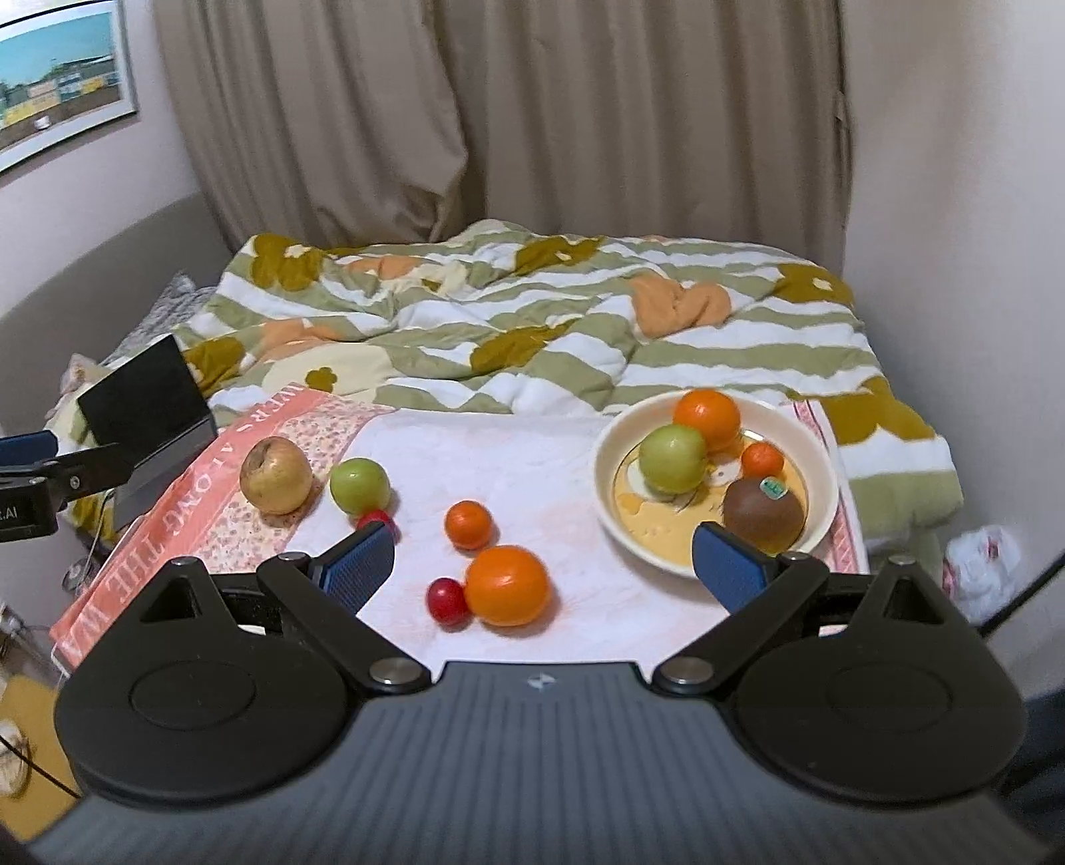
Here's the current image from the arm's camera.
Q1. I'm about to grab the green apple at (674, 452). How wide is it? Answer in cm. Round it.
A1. 5 centimeters.

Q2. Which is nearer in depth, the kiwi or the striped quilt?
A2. The kiwi.

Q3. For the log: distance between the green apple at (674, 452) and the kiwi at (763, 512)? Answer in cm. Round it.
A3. 8 centimeters.

